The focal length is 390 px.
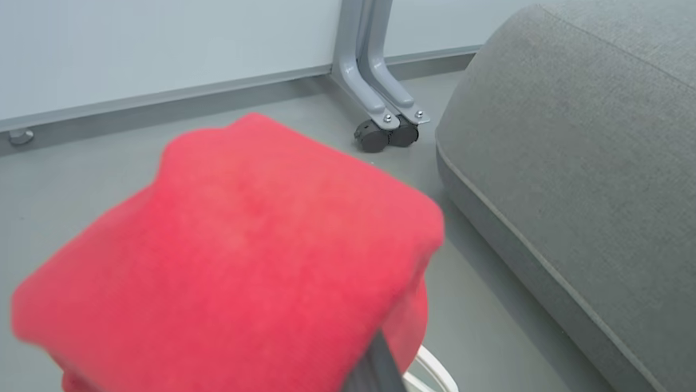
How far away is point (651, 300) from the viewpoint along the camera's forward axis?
0.39 m

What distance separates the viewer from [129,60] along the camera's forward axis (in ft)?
1.80

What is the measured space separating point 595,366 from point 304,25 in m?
0.64

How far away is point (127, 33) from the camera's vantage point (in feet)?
1.72

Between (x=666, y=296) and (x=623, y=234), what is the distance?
0.06 meters

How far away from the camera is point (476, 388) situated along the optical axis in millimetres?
481

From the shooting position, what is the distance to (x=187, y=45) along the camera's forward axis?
586 mm

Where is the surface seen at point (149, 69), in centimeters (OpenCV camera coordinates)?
(-31.2, -20.3, 57.6)

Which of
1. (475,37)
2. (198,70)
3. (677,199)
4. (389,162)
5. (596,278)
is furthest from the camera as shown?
(475,37)

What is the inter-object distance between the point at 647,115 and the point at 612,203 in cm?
8.2

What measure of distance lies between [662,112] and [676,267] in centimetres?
13.2

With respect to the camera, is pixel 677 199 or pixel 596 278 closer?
pixel 677 199

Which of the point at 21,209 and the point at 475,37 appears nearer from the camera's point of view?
the point at 21,209

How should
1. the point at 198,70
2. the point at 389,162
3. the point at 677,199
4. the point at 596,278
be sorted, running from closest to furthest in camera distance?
the point at 677,199
the point at 596,278
the point at 198,70
the point at 389,162

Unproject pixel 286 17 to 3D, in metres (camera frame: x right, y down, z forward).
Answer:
(-0.103, -0.306, 0.652)

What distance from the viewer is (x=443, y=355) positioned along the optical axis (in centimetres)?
49.9

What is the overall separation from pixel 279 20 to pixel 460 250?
47.4 centimetres

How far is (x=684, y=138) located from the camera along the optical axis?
354mm

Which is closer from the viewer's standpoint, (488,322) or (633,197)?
(633,197)

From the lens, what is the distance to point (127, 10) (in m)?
0.50

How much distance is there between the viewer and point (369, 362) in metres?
0.07

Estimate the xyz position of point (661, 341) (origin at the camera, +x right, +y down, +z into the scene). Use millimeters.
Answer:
(281, 131, 389)

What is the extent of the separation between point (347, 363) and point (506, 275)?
592 millimetres
